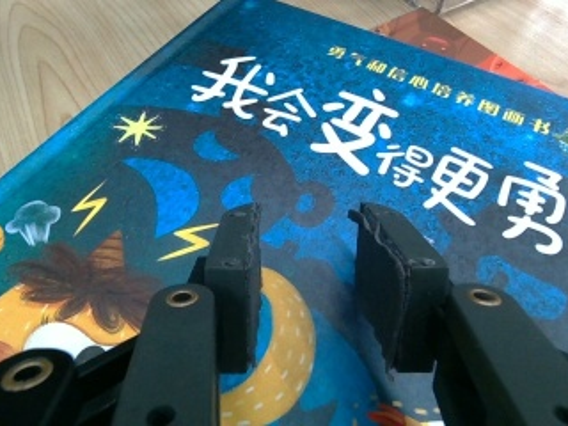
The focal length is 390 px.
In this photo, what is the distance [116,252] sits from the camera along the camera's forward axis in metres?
0.115

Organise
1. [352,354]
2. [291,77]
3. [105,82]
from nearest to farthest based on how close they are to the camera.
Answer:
[352,354] < [291,77] < [105,82]

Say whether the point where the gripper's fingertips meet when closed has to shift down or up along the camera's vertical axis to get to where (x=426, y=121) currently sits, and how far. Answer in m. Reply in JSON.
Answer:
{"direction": "up", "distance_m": 0.040}

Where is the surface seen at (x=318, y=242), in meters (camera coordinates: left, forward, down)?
(-0.010, 0.117, 0.009)

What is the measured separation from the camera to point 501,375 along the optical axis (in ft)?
0.167

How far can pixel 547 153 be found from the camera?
0.446 feet

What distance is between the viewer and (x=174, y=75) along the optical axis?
0.157m

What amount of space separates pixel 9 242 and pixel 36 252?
10mm

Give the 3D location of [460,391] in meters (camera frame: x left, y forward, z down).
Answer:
(-0.029, 0.064, 0.029)

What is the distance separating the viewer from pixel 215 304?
0.066 m

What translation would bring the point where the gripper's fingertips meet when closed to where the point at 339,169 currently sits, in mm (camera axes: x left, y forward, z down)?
(-12, 19, -21)

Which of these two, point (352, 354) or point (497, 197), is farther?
point (497, 197)

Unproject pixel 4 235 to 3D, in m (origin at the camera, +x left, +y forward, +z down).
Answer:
(0.087, 0.118, 0.007)

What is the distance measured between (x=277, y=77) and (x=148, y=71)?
5.4 cm

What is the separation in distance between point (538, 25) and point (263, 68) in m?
0.177

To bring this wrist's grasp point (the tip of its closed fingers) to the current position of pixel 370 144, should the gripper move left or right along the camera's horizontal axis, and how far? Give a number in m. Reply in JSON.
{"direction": "right", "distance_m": 0.023}

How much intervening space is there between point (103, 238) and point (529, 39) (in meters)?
0.242

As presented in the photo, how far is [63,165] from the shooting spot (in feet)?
0.435

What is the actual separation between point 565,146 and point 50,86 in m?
0.234

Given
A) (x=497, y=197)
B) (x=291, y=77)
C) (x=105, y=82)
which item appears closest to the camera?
(x=497, y=197)

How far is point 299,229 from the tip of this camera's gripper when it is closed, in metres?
0.007

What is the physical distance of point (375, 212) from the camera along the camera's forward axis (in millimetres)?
88

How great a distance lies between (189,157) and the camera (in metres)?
0.134

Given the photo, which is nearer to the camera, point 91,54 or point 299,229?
point 299,229

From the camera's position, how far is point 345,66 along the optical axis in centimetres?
16.0

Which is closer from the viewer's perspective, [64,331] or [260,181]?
[64,331]

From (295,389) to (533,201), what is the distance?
96mm
